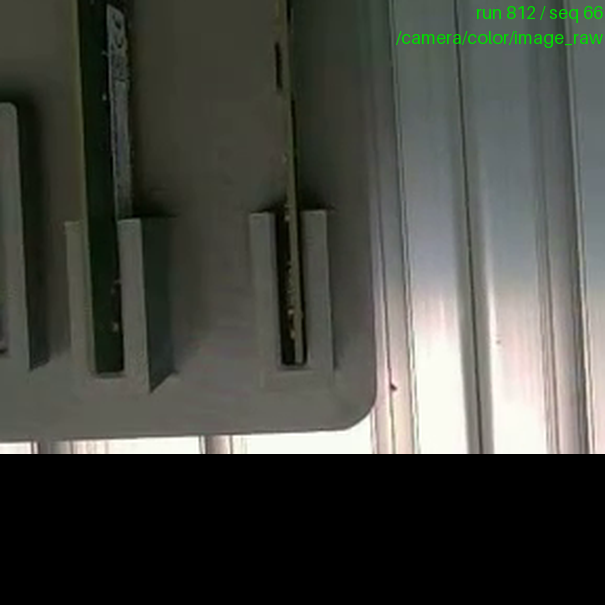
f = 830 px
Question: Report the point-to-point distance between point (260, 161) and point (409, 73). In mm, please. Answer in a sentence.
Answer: It's about 40mm.

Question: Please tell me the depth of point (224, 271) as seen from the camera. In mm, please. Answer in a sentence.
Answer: The depth is 184mm.

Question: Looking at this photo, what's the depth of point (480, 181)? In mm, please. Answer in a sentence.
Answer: That's 190mm.

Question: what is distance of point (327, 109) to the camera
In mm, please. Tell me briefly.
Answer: Somewhere near 184mm.

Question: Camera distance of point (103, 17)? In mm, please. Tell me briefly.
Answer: 168mm from the camera.

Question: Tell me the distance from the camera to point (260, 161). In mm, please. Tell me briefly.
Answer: Somewhere near 183mm.

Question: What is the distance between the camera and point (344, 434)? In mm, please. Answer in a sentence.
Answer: It's roughly 192mm from the lens.

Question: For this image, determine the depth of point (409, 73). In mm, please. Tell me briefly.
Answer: Somewhere near 190mm.

